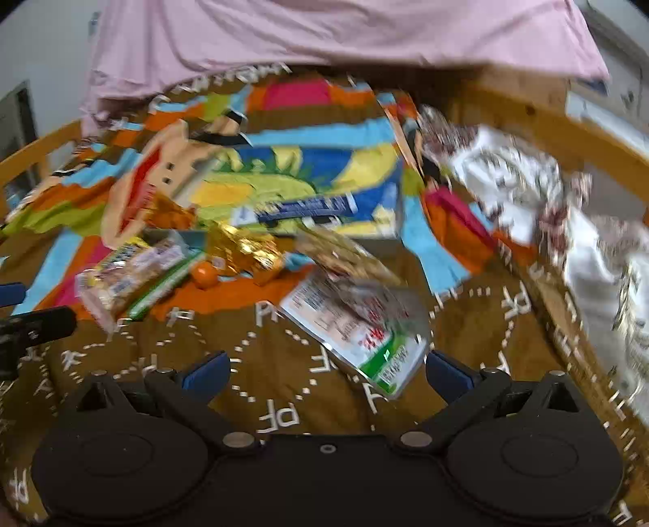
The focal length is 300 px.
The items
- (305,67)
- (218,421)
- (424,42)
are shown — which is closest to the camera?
(218,421)

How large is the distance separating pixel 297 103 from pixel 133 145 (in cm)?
36.8

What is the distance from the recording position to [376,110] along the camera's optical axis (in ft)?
1.860

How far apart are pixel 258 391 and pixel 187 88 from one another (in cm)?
74.5

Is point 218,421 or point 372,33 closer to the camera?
point 218,421

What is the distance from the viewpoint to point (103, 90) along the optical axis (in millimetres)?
573

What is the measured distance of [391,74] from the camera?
2.347ft

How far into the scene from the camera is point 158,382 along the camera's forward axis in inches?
2.97

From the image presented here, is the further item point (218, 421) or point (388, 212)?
point (388, 212)

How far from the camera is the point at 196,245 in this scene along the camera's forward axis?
1.189 ft

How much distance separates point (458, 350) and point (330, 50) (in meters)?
0.712

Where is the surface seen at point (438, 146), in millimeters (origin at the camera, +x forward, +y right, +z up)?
(526, 216, 261)

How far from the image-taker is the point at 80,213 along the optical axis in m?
0.381

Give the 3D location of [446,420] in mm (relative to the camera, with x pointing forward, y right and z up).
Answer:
(62, 28, -33)

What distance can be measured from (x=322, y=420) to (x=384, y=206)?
29.1 centimetres

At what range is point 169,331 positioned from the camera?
0.862ft

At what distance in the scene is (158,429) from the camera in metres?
0.053

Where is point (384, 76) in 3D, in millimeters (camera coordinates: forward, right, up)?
(710, 160, 577)

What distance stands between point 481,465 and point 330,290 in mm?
246

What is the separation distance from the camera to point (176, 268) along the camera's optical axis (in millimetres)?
324

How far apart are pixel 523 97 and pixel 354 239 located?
47.1 cm

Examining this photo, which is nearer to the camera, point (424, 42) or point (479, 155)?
point (479, 155)

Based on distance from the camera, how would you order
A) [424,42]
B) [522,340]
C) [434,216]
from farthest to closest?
[424,42]
[434,216]
[522,340]
